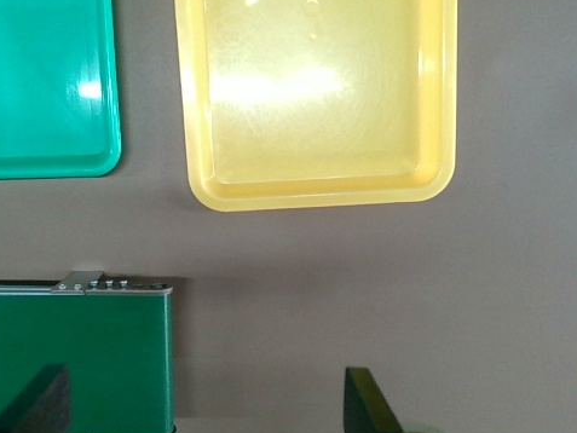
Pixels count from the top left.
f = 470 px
<question>to reach the yellow tray at (x=318, y=19) the gripper should move how much each direction in its frame
Round it.</question>
<answer>0.09 m to the right / 0.21 m up / 0.33 m forward.</answer>
